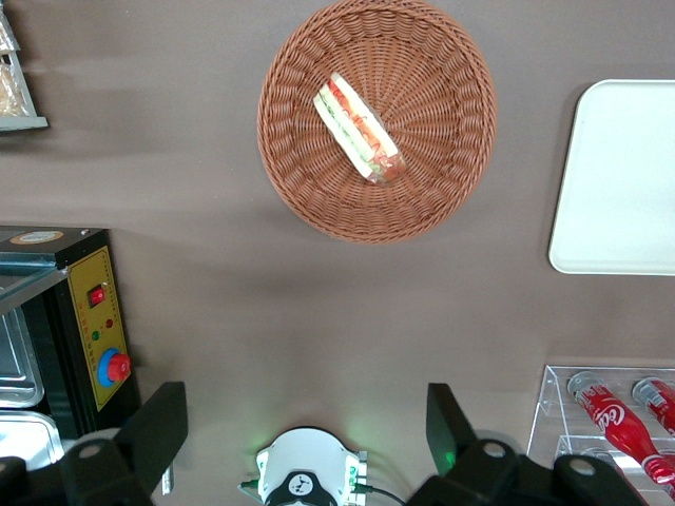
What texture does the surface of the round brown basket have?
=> It has a woven wicker texture.
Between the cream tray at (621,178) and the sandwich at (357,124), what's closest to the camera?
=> the sandwich
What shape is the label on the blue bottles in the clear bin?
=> The bottles there are red, not blue.
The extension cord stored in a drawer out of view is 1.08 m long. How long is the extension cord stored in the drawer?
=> 1.08 m
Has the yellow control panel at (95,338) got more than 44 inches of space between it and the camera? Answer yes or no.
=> no
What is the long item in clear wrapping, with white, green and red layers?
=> It is a wrapped sandwich.
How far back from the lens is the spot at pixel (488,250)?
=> 23.9 inches
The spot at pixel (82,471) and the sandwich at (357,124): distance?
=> 16.7 inches
